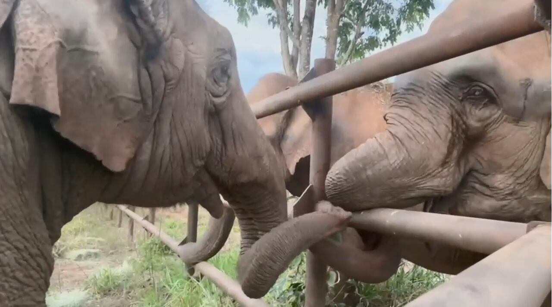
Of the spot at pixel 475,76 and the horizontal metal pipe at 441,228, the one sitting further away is the spot at pixel 475,76.
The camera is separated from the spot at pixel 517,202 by 5.38 metres.
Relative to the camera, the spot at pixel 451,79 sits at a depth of 5.52 metres.
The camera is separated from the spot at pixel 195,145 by 4.87 metres.
